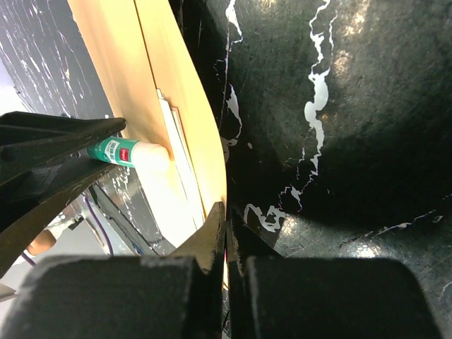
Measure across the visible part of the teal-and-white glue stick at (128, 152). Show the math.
True size: about 1.7 cm
Endpoints: (126, 165), (130, 140)
Size in the image = sqrt((130 - 126)^2 + (165 - 140)^2) = 25 px
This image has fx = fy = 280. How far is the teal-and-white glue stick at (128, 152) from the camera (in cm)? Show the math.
Depth = focal length * true size / size in the image = 280 * 1.7 / 25 = 19.0 cm
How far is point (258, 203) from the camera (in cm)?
13.8
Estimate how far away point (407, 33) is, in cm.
6.2
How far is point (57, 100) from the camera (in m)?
0.375
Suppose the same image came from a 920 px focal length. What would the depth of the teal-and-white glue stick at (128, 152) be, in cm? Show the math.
Depth = focal length * true size / size in the image = 920 * 1.7 / 25 = 62.6 cm
